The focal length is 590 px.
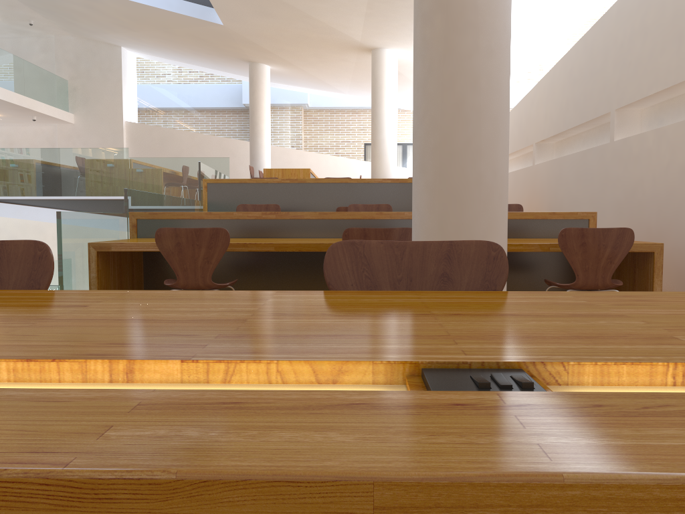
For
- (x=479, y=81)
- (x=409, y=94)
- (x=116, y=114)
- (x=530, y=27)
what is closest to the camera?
(x=479, y=81)

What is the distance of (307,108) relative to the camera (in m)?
14.0

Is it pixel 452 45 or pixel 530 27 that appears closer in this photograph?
pixel 452 45

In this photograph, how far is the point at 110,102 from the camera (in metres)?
13.7

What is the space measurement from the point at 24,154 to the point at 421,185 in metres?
8.84

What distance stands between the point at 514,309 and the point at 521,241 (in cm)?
270

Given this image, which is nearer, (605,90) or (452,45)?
(452,45)

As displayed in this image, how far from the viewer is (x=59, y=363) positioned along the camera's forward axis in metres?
0.54

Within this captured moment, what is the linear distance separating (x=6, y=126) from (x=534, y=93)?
40.3 feet

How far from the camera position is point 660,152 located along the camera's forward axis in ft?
13.8

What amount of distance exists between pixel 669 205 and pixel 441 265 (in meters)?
3.50

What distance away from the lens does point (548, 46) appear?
23.0 feet

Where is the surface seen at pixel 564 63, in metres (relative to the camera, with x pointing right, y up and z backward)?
(2.30, 1.99, -6.13)

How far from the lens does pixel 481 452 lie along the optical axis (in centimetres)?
32

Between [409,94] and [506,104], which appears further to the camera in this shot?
[409,94]

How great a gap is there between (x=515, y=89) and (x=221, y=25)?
4611 millimetres

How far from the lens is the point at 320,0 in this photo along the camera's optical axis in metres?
7.45

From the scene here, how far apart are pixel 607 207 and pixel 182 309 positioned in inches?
195

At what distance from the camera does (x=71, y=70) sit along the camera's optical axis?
44.8 ft

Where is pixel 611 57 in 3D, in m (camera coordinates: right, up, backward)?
(2.27, 1.69, -5.01)

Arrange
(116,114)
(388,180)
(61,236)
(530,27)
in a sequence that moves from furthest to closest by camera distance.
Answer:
(116,114), (530,27), (388,180), (61,236)

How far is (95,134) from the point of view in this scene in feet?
45.1

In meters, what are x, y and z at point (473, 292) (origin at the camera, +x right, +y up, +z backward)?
(0.23, -0.06, -1.02)
